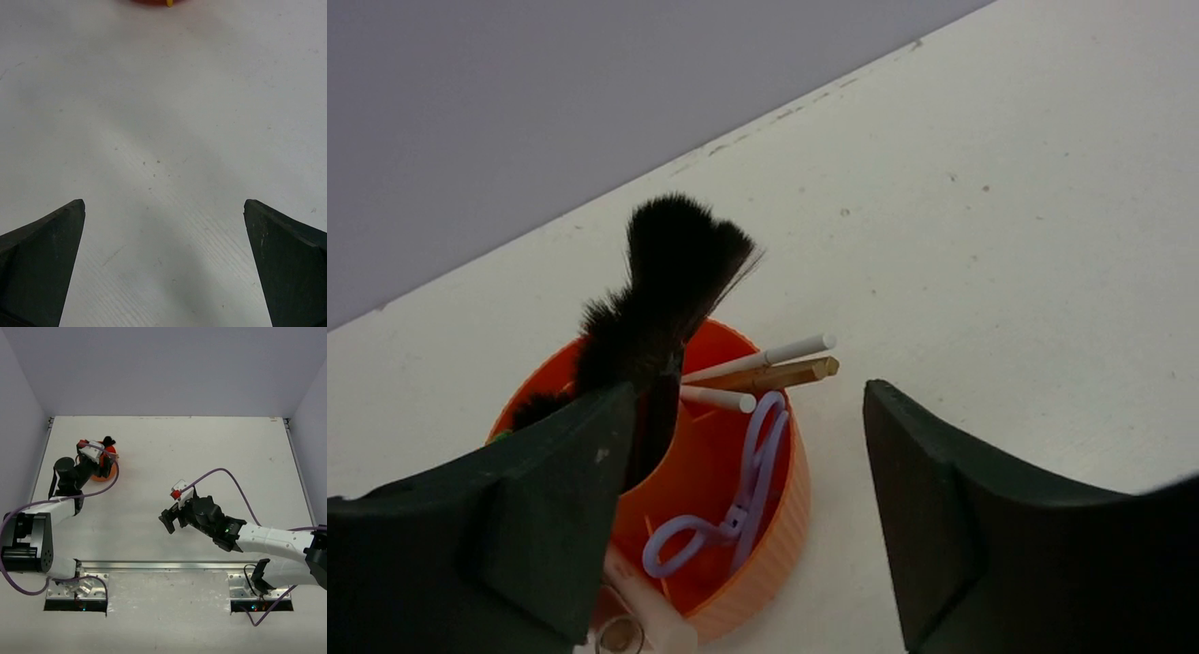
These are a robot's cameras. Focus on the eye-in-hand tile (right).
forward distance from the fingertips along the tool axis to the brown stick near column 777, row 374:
0.041 m
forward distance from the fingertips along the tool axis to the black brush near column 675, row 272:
0.025 m
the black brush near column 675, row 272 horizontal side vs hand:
left
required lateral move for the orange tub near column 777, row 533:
right
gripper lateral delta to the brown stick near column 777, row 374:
0.010 m to the right
